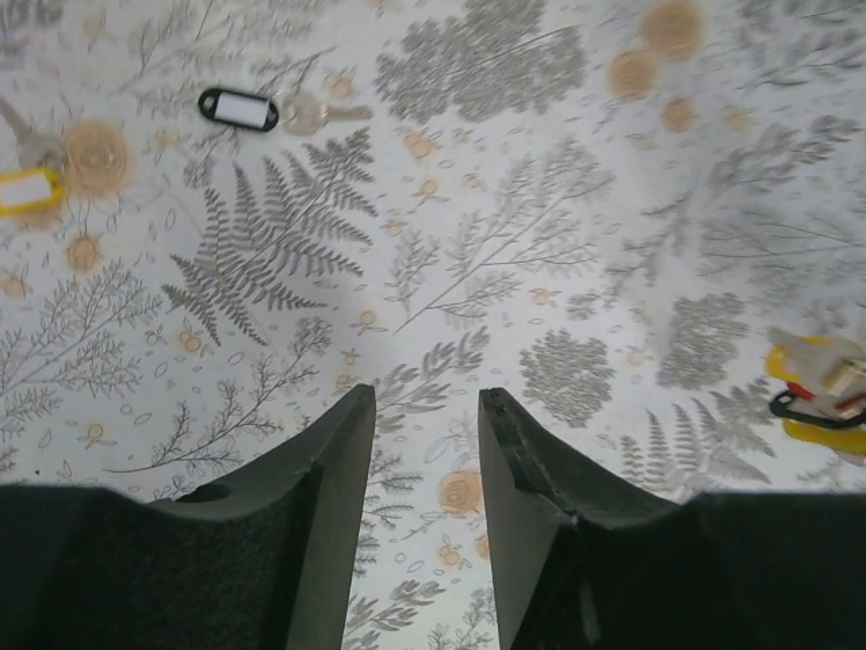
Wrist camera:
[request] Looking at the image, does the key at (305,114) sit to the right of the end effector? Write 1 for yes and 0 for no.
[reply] 0
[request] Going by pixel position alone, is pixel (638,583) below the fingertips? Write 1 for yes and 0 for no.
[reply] 1.
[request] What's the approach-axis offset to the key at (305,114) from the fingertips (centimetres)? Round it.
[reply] 22 centimetres.
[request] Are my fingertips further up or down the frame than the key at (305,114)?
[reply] Down.
